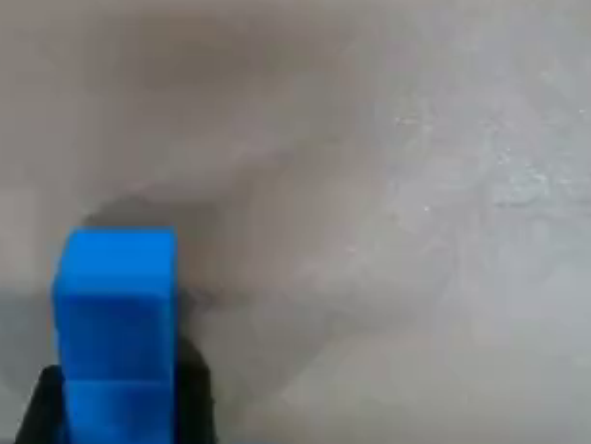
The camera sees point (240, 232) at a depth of 141 millimetres.
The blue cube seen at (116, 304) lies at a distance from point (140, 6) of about 49 millimetres.
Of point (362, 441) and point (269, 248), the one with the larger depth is point (362, 441).
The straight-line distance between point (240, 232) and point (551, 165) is 56 millimetres.
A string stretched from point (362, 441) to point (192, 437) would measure 56 millimetres.
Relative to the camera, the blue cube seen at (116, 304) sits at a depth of 121 millimetres.
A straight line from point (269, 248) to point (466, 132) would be 41 millimetres long.
